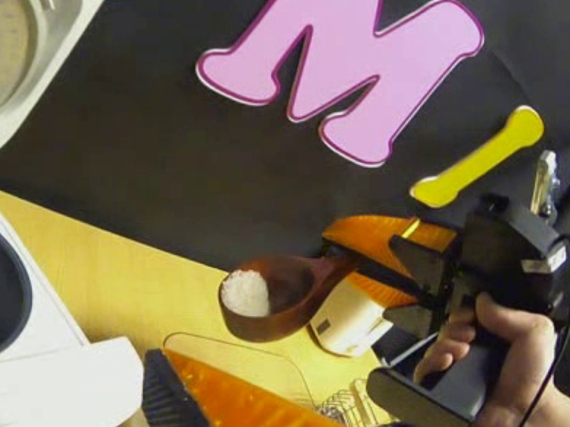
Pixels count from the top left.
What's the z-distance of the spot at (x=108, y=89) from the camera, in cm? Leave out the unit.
51.1
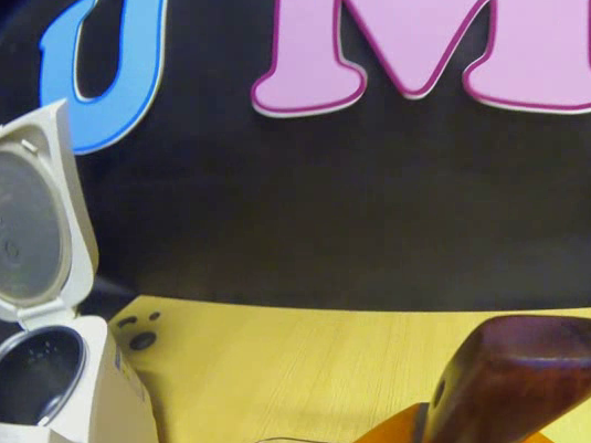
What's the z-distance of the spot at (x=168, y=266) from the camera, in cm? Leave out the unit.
58.9
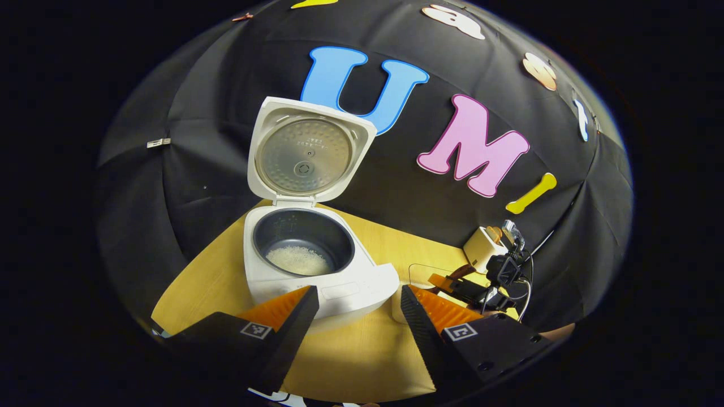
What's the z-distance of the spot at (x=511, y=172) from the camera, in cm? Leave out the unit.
47.7
